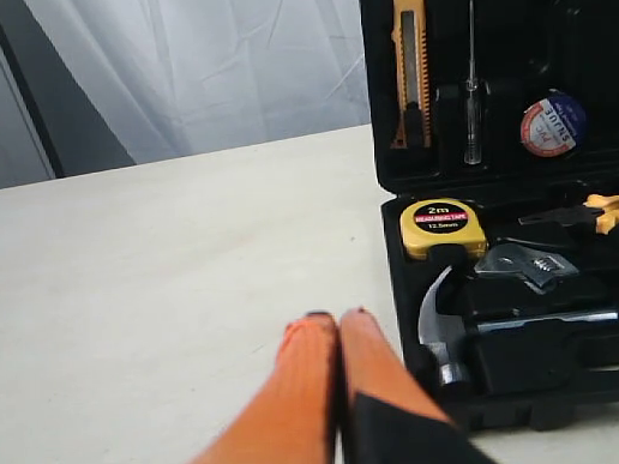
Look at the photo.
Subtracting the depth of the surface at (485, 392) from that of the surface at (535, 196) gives 14.1 cm.
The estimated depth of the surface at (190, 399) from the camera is 37.6 cm.
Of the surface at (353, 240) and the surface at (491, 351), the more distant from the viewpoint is the surface at (353, 240).
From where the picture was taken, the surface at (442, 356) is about 32.0 cm away.
